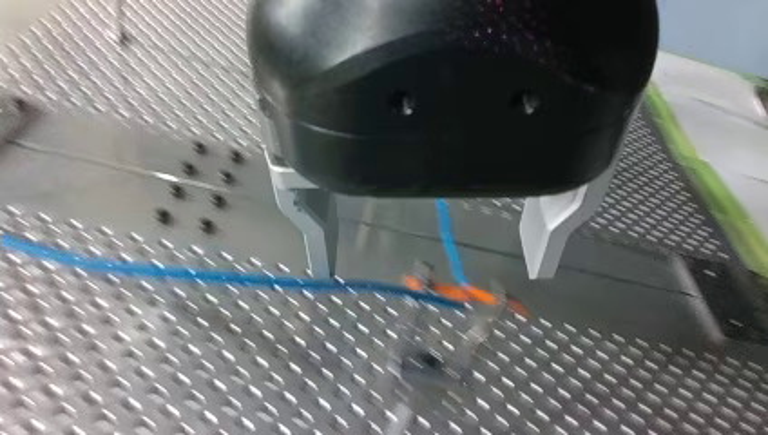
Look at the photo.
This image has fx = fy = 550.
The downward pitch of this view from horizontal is 38 degrees.
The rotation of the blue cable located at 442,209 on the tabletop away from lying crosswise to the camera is 85 degrees.
